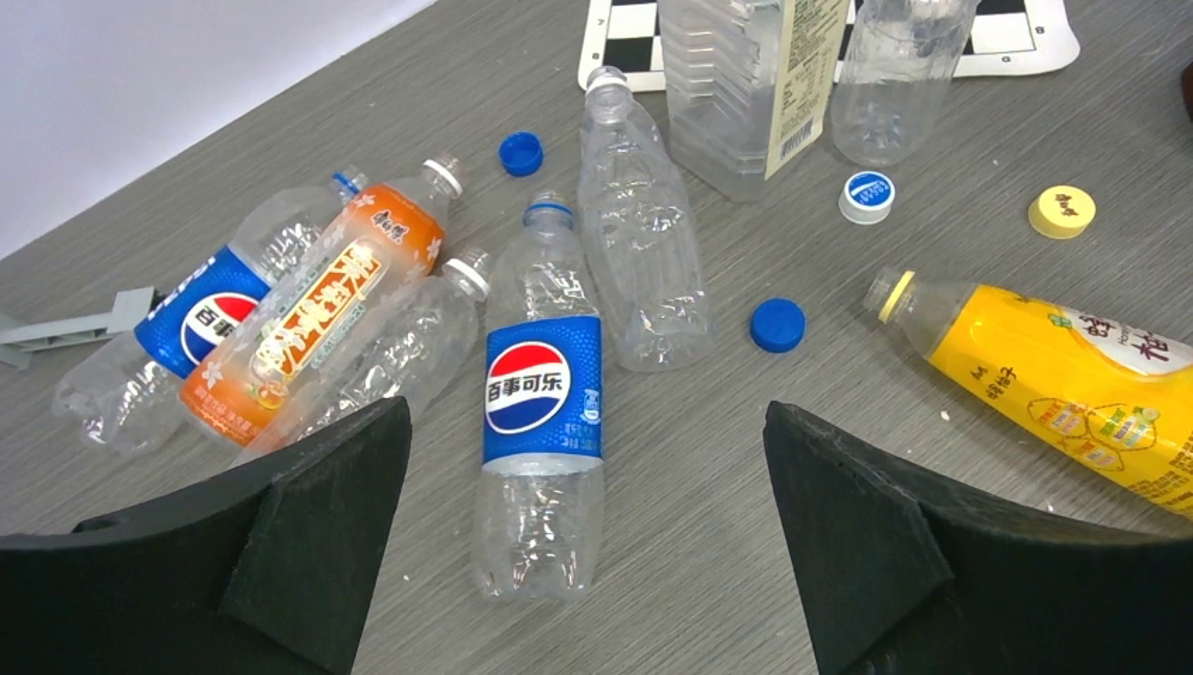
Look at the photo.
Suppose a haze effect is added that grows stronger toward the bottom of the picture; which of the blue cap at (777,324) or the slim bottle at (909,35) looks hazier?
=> The blue cap
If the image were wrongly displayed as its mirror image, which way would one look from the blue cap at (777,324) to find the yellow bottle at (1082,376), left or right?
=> Left
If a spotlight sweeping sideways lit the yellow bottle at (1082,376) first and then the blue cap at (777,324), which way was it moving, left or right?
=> Left
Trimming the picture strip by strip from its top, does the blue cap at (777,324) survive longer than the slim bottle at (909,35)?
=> Yes
